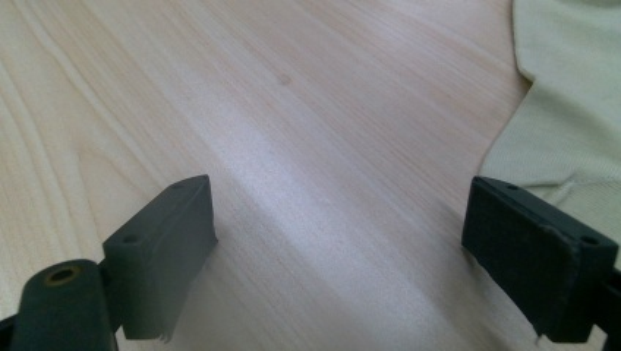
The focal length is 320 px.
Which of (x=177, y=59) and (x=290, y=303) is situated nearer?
(x=290, y=303)

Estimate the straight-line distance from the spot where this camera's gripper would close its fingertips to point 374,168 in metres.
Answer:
0.017

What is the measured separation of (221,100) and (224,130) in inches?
0.63

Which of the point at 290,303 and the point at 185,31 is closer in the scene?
the point at 290,303

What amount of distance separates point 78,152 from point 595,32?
0.230m

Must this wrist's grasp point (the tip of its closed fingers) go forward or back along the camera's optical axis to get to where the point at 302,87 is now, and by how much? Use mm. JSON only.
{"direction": "forward", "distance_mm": 21}

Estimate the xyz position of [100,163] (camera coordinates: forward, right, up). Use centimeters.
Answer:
(11.6, -7.7, 0.4)

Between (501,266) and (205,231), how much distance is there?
0.073 m

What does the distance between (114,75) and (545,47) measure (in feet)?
0.632

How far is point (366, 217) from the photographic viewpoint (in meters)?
0.105

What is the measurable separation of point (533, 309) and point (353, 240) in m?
0.049

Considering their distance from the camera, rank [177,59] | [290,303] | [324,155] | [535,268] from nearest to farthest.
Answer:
[535,268]
[290,303]
[324,155]
[177,59]

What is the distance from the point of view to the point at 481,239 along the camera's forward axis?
8.1cm

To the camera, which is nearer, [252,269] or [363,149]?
[252,269]

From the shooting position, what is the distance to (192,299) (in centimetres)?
9.4

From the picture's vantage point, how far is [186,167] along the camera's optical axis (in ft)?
0.376

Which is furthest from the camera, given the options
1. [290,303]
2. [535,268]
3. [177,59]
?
[177,59]

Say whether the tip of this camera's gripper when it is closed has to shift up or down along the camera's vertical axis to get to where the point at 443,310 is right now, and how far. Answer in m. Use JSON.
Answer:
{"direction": "down", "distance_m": 0.033}

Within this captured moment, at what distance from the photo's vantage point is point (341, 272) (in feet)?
0.316

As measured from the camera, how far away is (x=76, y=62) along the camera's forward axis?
0.142m

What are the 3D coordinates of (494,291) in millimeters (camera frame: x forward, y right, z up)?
(93, 54, -35)

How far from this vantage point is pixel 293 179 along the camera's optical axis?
4.41 inches

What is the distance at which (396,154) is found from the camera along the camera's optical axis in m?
0.117

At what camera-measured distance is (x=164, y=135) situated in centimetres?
12.2

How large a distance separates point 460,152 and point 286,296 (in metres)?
0.080

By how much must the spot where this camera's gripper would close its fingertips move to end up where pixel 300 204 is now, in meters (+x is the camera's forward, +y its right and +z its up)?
(-0.005, -0.012, -0.003)

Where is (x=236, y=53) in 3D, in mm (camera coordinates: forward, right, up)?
(144, -33, 55)
